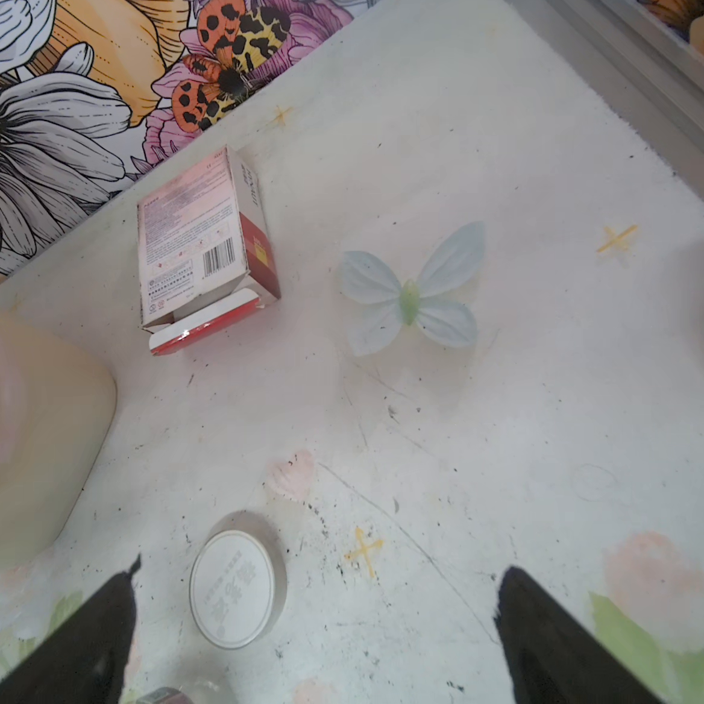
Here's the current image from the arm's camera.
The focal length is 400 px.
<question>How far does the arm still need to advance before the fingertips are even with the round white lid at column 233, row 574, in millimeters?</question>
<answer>~114 mm</answer>
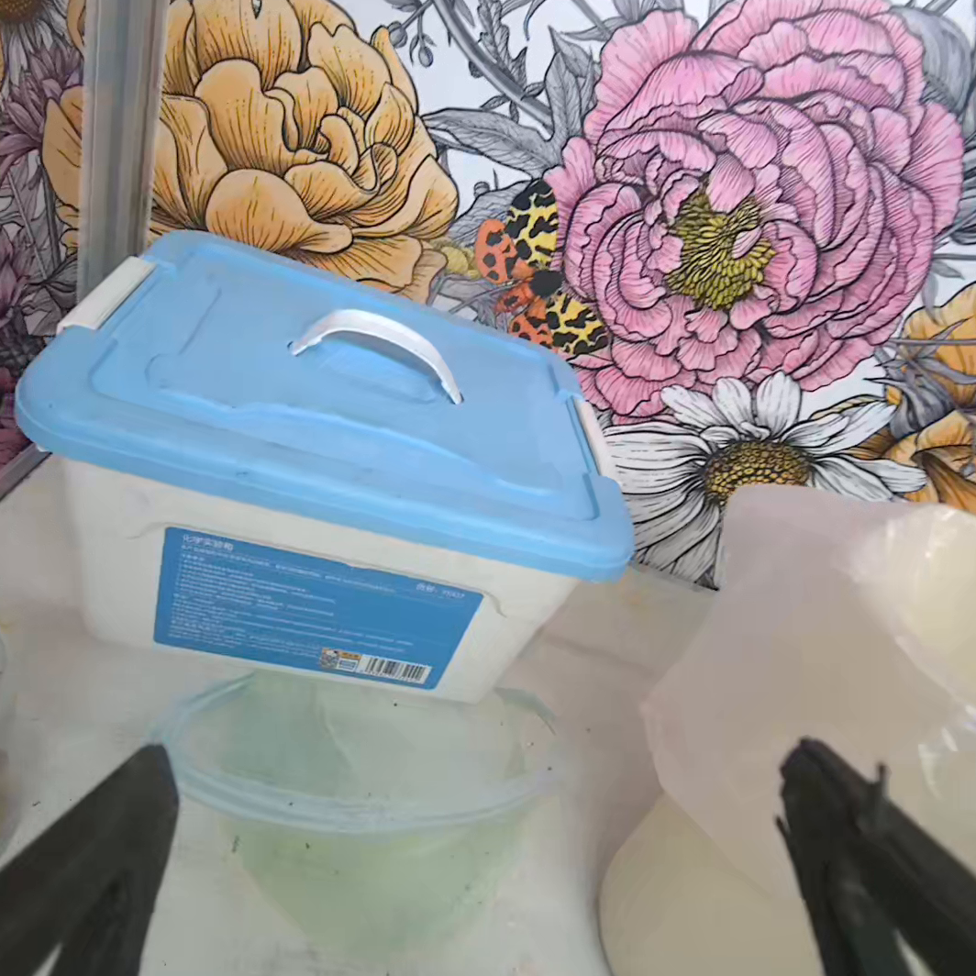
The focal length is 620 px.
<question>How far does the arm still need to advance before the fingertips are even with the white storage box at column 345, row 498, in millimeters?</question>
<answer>~194 mm</answer>
